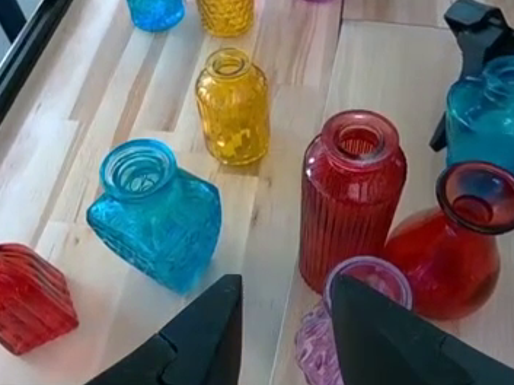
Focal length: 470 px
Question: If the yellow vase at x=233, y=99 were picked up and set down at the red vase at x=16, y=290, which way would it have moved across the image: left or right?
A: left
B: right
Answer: A

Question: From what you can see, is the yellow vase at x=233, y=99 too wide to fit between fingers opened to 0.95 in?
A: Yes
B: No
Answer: A

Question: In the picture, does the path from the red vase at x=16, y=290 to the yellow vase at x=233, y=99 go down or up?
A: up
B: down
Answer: A

